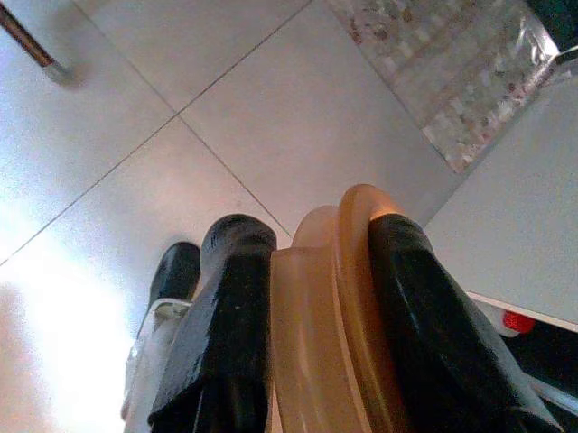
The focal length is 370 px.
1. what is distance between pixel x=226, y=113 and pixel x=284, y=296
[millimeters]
Estimated: 612 millimeters.
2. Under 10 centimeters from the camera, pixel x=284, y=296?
Yes.
